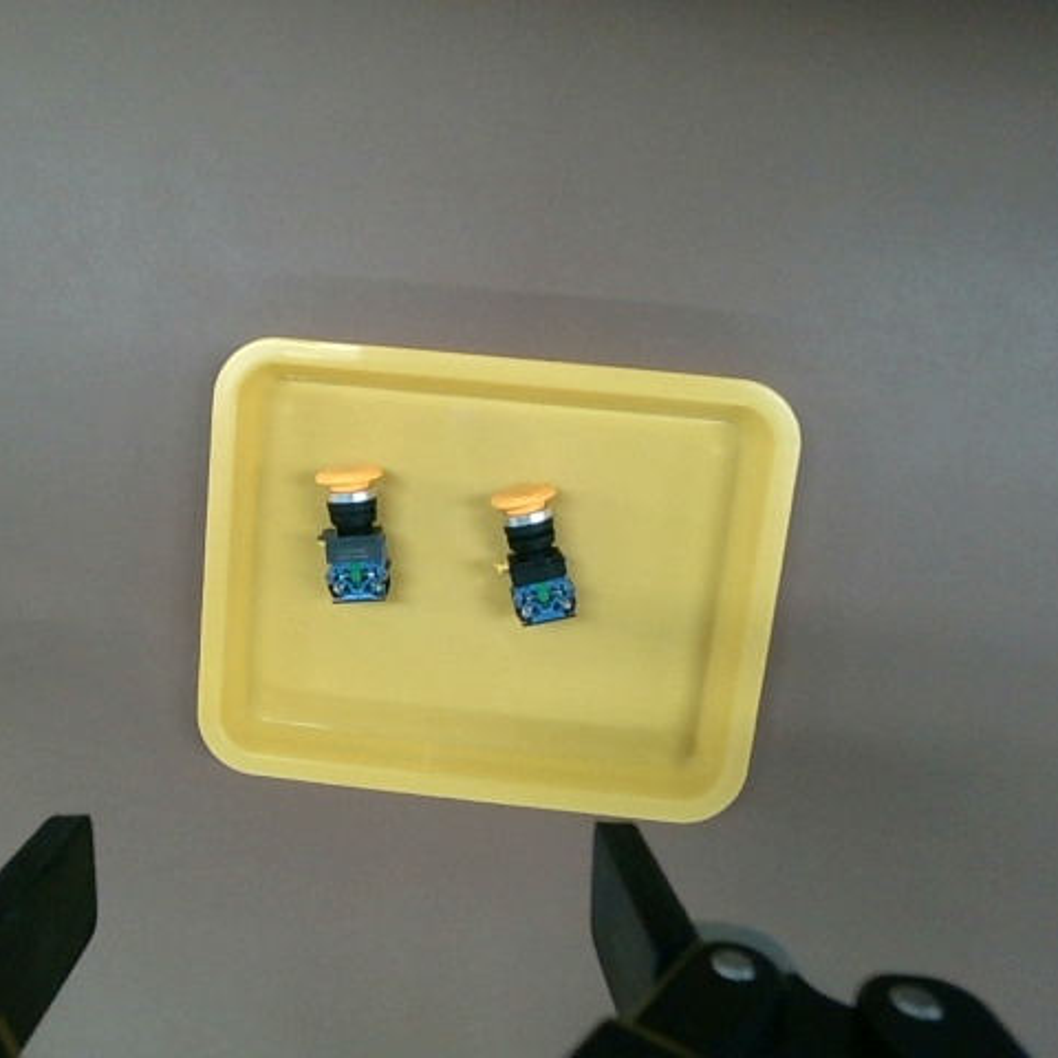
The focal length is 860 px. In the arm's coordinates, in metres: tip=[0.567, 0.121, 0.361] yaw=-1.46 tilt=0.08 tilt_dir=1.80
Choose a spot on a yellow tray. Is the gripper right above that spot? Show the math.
Yellow tray: at (468, 728)
Where the gripper would land: (434, 555)
Error right in the picture ≈ 0.021 m
Error up in the picture ≈ -0.112 m
Picture right, in the arm's axes = (cos(yaw), sin(yaw)) = (cos(-1.46), sin(-1.46)) = (0.111, -0.994)
Picture up, in the arm's axes = (-sin(yaw), cos(yaw)) = (0.994, 0.111)
Move = error right × picture right + error up × picture up = 0.021 × (0.111, -0.994) + (-0.112) × (0.994, 0.111) = (-0.109, -0.033) m
Goal = tip + move = (0.567, 0.121) + (-0.109, -0.033) = (0.458, 0.088) m
Length of the move = √((-0.109)² + (-0.033)²) = 0.114 m
Lined up (within 0.02 m)? 0.114 ≥ 0.02, so no
